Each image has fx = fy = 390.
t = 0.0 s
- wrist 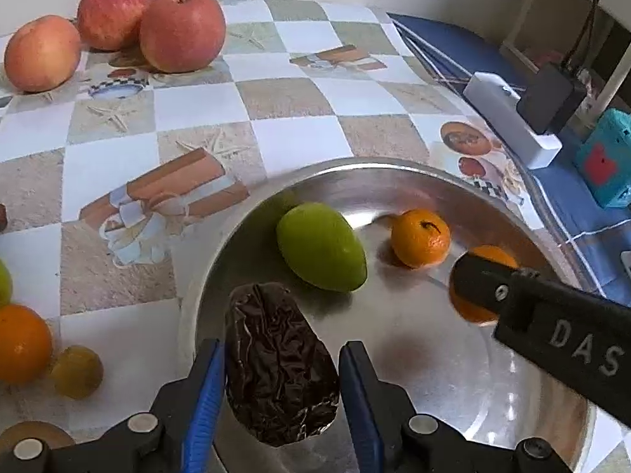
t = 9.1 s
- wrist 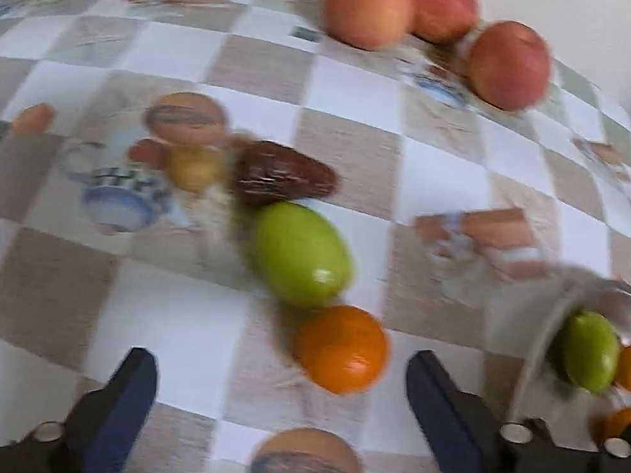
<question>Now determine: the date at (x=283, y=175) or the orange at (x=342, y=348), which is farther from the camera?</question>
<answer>I'd go with the date.</answer>
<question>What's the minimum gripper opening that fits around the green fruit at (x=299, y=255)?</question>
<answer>Just about 4.0 cm.</answer>
